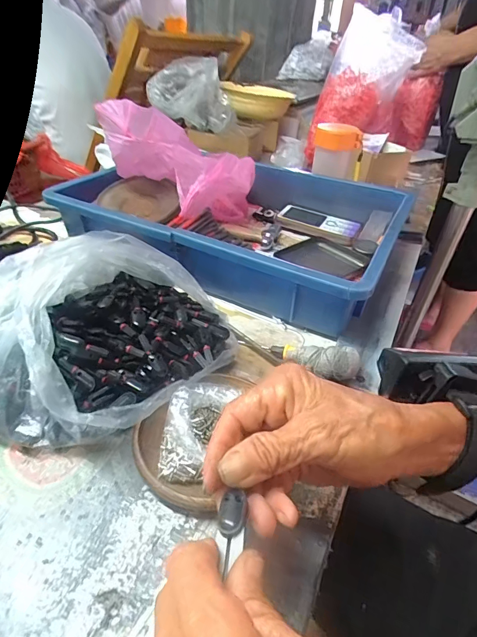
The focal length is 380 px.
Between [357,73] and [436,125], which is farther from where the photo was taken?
[436,125]

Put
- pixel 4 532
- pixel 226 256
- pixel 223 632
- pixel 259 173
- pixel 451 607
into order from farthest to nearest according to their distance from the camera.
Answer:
pixel 259 173 > pixel 226 256 > pixel 451 607 > pixel 4 532 > pixel 223 632

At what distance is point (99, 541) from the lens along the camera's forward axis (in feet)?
0.80

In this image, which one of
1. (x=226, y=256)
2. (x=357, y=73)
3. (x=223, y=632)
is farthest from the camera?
(x=357, y=73)

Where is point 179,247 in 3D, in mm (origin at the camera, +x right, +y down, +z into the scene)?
(-65, -78, 422)

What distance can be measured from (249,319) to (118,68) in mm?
735

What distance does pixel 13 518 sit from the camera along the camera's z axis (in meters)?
0.25

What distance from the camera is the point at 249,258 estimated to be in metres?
0.38

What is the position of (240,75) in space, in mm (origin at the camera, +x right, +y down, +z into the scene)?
(8, -905, 1423)

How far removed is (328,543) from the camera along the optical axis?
9.49 inches

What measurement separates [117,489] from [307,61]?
1489mm

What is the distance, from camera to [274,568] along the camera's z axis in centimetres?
22.7

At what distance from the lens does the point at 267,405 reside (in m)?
0.21

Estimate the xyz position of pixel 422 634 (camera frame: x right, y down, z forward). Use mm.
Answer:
(137, 234, 283)

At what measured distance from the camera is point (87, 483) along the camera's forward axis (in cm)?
27.5

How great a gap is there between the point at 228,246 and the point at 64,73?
1133mm

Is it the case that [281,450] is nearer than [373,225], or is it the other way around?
[281,450]

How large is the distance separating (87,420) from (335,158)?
0.55 m

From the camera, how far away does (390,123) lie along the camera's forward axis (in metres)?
0.90

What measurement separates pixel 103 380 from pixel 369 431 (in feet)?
0.71

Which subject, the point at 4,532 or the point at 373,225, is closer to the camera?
the point at 4,532

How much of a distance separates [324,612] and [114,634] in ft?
0.61

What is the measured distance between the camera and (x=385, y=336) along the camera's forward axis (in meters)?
0.40
